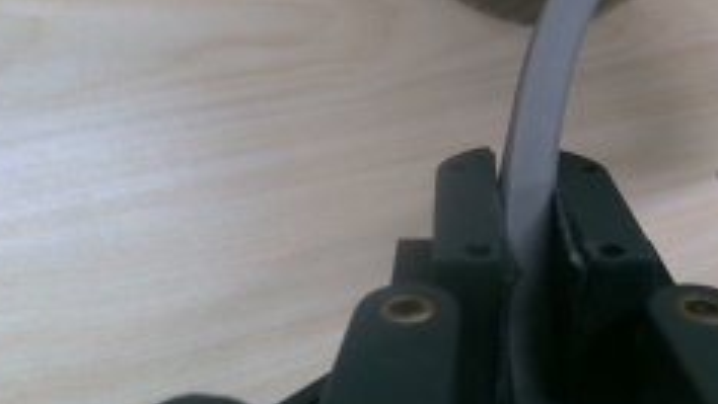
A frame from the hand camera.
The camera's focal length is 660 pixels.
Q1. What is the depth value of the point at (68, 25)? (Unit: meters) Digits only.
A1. 0.212

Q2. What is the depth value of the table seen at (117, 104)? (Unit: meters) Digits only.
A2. 0.212

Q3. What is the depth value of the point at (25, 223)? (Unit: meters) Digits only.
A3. 0.195

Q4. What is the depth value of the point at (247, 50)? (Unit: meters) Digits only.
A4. 0.235

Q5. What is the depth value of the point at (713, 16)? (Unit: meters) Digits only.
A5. 0.368

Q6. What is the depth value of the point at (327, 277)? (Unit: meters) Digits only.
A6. 0.227

